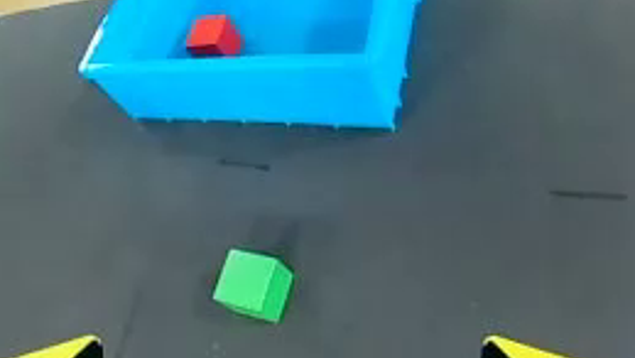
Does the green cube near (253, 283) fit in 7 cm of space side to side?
yes

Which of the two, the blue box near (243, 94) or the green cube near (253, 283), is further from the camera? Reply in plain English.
the blue box

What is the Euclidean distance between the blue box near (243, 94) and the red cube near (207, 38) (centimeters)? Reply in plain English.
That's roughly 8.0 cm.

